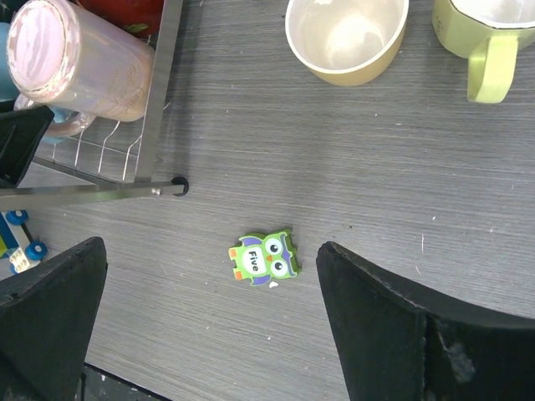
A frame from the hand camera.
<question>Relative to the green owl toy, is the yellow mug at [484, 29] on the left or the right in the image?
A. left
B. right</question>
<answer>B.</answer>
<question>Camera-relative depth: does the yellow mug move closer or farther to get to the green owl toy?
A. farther
B. closer</question>
<answer>A.</answer>
<question>The yellow mug doesn't move. Which way, right or left, does the yellow cup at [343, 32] need to travel in the image to reach it?
A. left
B. right</question>
<answer>B.</answer>
